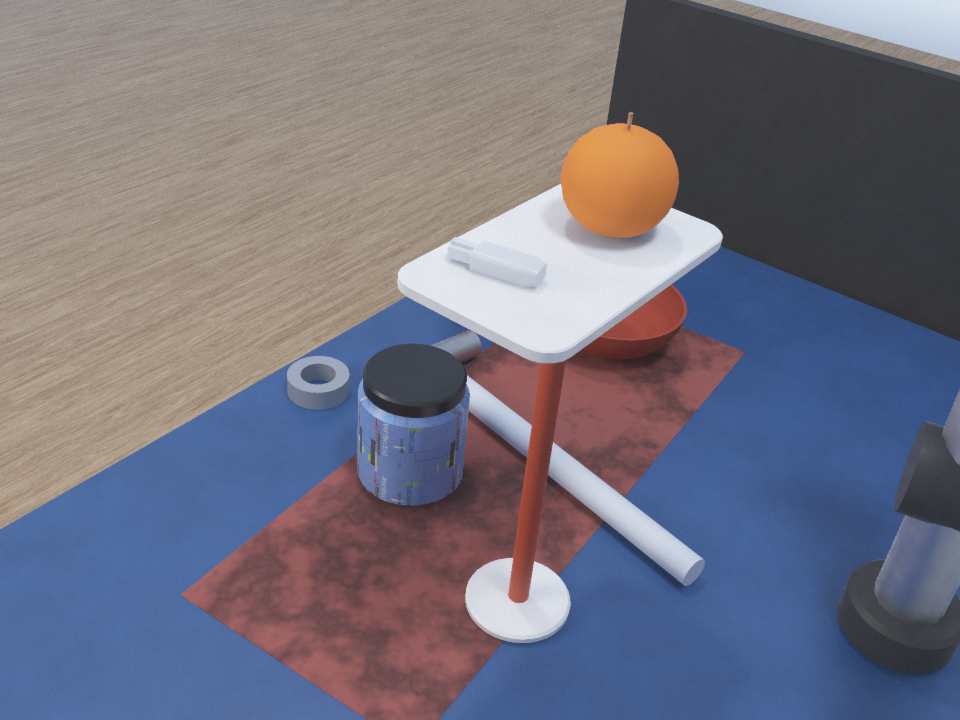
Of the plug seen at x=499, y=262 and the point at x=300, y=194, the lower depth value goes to the plug seen at x=499, y=262.
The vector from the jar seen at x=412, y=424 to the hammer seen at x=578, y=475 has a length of 15 centimetres.
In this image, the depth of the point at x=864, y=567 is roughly 76 centimetres.
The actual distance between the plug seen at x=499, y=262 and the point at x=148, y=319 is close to 213 centimetres.
